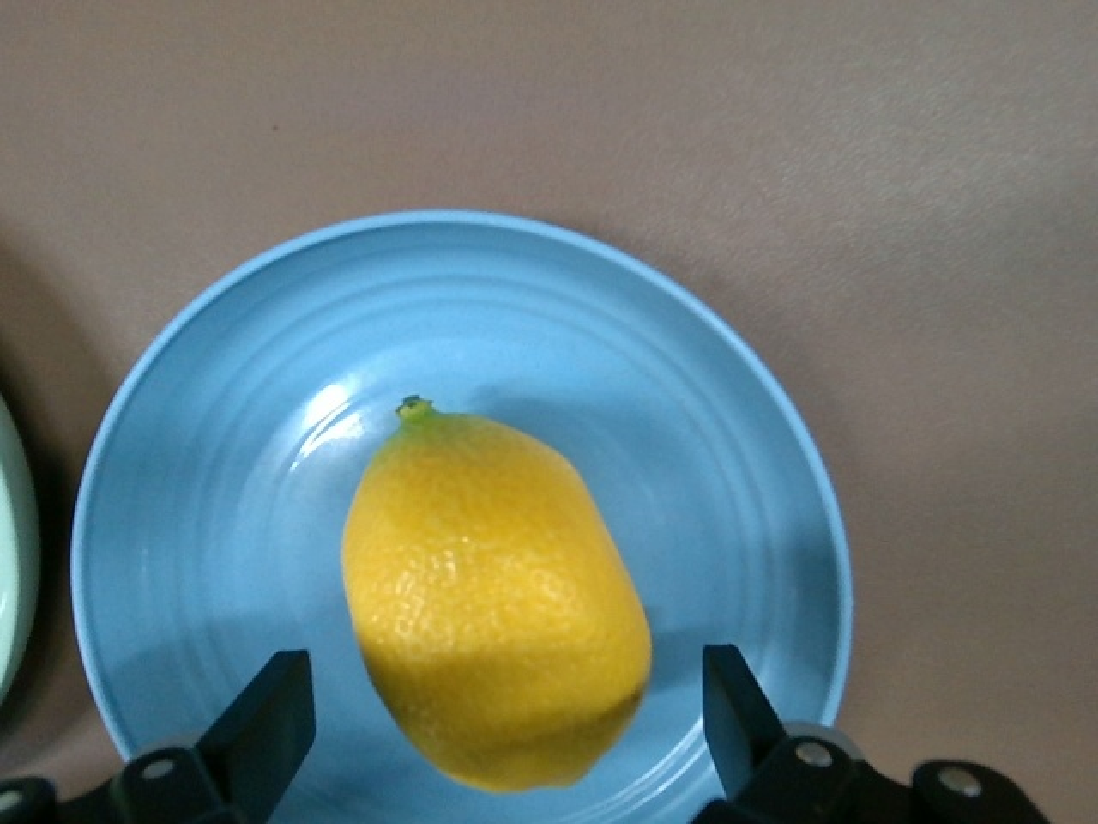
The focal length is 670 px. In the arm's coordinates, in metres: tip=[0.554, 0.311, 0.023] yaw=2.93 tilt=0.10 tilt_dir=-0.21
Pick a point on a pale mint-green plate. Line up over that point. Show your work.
Pale mint-green plate: pixel (18, 493)
Spot straight below the gripper: (509, 656)
Error right in the picture ≈ -0.138 m
Error up in the picture ≈ 0.038 m
Picture right, in the arm's axes = (cos(yaw), sin(yaw)) = (cos(2.93), sin(2.93)) = (-0.978, 0.210)
Picture up, in the arm's axes = (-sin(yaw), cos(yaw)) = (-0.210, -0.978)
Move = error right · picture right + error up · picture up = -0.138 · (-0.978, 0.210) + 0.038 · (-0.210, -0.978) = (0.127, -0.066) m
New position = tip + move = (0.554, 0.311) + (0.127, -0.066) = (0.681, 0.245) m
Length of the move = √(0.127² + (-0.066)²) = 0.143 m
Lined up to begin with (within 0.02 m)? 0.143 ≥ 0.02, so no
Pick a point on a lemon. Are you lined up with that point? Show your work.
Lemon: pixel (501, 627)
Spot straight below the gripper: (509, 656)
Error right in the picture ≈ 0.005 m
Error up in the picture ≈ 0.025 m
Picture right, in the arm's axes = (cos(yaw), sin(yaw)) = (cos(2.93), sin(2.93)) = (-0.978, 0.210)
Picture up, in the arm's axes = (-sin(yaw), cos(yaw)) = (-0.210, -0.978)
Move = error right · picture right + error up · picture up = 0.005 · (-0.978, 0.210) + 0.025 · (-0.210, -0.978) = (-0.010, -0.023) m
New position = tip + move = (0.554, 0.311) + (-0.010, -0.023) = (0.544, 0.288) m
Length of the move = √((-0.010)² + (-0.023)²) = 0.025 m
Lined up (within 0.02 m)? 0.025 ≥ 0.02, so no
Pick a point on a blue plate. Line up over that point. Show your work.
Blue plate: pixel (237, 436)
Spot straight below the gripper: (509, 656)
Error right in the picture ≈ -0.075 m
Error up in the picture ≈ 0.052 m
Picture right, in the arm's axes = (cos(yaw), sin(yaw)) = (cos(2.93), sin(2.93)) = (-0.978, 0.210)
Picture up, in the arm's axes = (-sin(yaw), cos(yaw)) = (-0.210, -0.978)
Move = error right · picture right + error up · picture up = -0.075 · (-0.978, 0.210) + 0.052 · (-0.210, -0.978) = (0.062, -0.067) m
New position = tip + move = (0.554, 0.311) + (0.062, -0.067) = (0.616, 0.244) m
Length of the move = √(0.062² + (-0.067)²) = 0.091 m
Lined up to begin with (within 0.02 m)? 0.091 ≥ 0.02, so no
